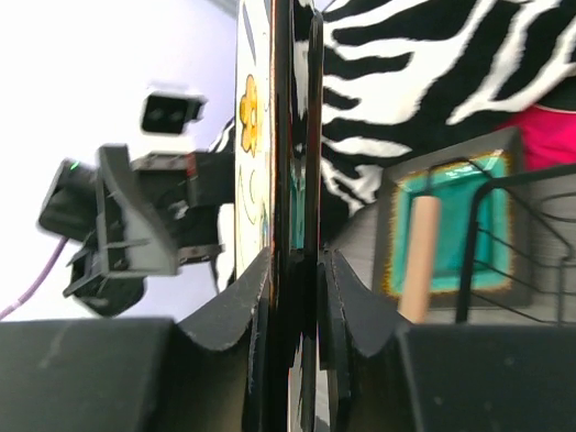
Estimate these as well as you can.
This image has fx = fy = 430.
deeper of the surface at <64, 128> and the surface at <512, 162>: The surface at <64, 128>.
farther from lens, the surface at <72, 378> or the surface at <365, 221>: The surface at <365, 221>.
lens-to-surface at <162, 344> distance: 3.4 centimeters.
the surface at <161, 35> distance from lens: 88.6 centimeters.
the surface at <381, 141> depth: 54.3 centimeters.
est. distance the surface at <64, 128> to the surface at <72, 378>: 89.5 centimeters.
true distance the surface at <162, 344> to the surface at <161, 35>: 96.7 centimeters.
